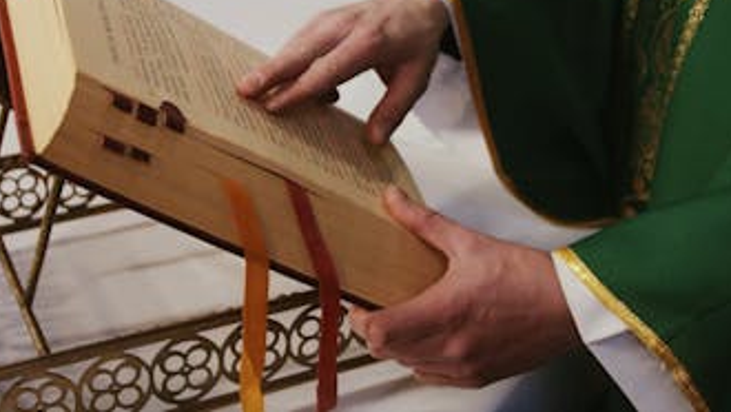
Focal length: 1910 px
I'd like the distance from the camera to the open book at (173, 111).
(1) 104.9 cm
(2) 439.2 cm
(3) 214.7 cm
(1) 104.9 cm
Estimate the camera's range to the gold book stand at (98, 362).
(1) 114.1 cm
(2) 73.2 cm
(1) 114.1 cm
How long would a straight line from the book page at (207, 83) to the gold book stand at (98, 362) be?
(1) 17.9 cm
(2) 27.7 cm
(1) 17.9 cm
